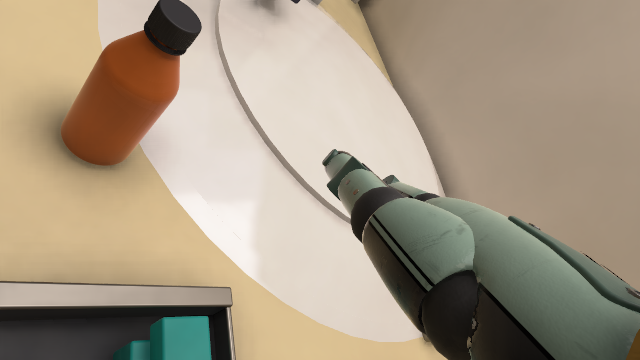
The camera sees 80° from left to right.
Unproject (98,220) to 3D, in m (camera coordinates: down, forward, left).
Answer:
(0.030, 0.279, 0.162)

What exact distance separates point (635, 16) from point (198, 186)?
28.58 inches

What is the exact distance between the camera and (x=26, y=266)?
23.5 centimetres

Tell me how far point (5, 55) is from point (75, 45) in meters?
0.060

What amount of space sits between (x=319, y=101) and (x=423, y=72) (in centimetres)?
43.8

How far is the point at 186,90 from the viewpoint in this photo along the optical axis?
15.40 inches

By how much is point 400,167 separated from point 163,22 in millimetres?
472

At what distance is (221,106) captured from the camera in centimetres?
40.8

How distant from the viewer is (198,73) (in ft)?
1.348

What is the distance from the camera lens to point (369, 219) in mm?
101

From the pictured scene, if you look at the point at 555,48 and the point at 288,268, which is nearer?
the point at 288,268

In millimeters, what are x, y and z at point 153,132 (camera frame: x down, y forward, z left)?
(-43, 349, 152)

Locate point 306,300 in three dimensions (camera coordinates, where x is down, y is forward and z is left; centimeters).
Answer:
(12.0, 38.0, 1.3)

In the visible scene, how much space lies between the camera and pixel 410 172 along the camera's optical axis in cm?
65.2

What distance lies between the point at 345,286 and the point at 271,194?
0.131 meters

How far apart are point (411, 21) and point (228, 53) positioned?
64.8 cm

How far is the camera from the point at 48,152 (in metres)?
0.278

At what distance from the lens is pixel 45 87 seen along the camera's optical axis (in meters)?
0.301

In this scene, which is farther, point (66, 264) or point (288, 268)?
point (288, 268)

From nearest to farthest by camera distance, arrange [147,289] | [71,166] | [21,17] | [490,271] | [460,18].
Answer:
1. [490,271]
2. [147,289]
3. [71,166]
4. [21,17]
5. [460,18]

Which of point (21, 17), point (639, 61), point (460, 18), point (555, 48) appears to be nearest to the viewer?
point (21, 17)

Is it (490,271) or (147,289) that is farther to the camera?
(147,289)

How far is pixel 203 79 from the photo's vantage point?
1.348 ft
